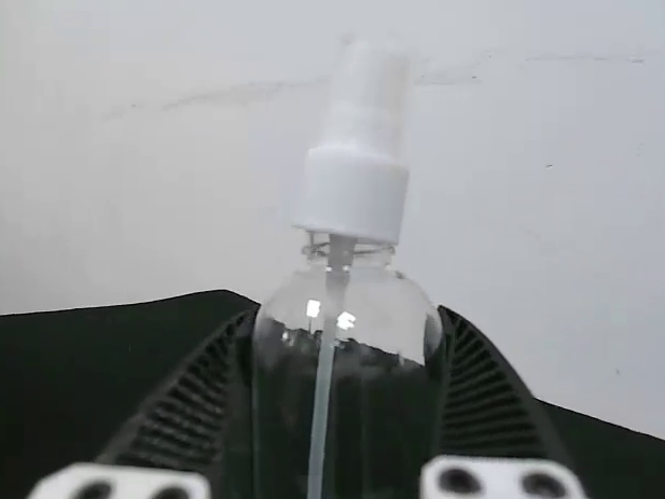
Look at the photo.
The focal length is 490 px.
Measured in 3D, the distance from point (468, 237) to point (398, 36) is 16.5 centimeters.
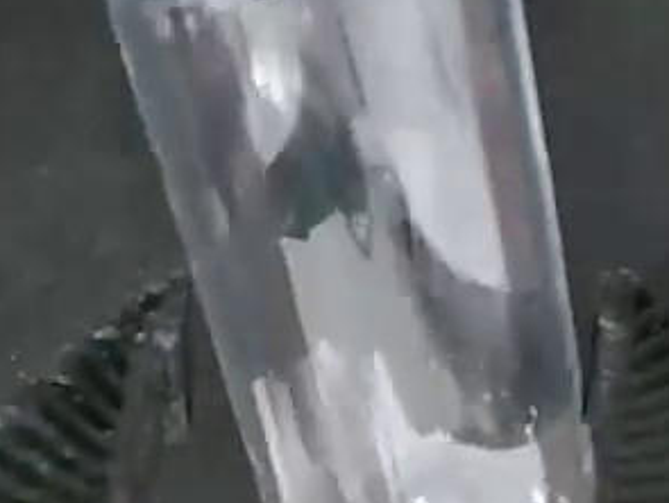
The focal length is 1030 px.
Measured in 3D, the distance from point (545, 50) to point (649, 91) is 1.5 centimeters.
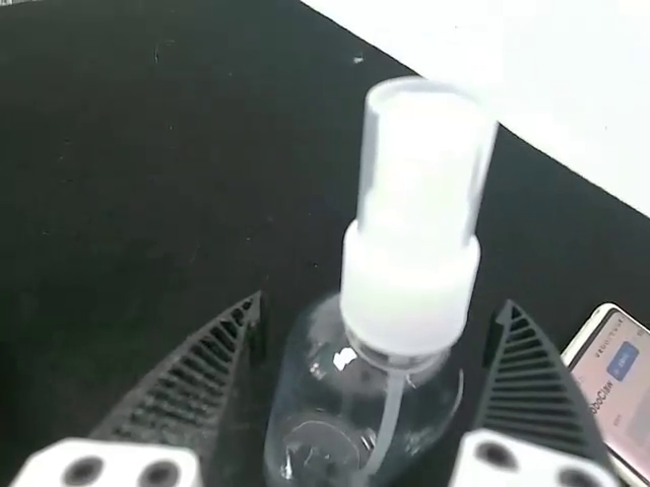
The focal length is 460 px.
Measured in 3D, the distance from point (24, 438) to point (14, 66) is 23.4 centimeters.
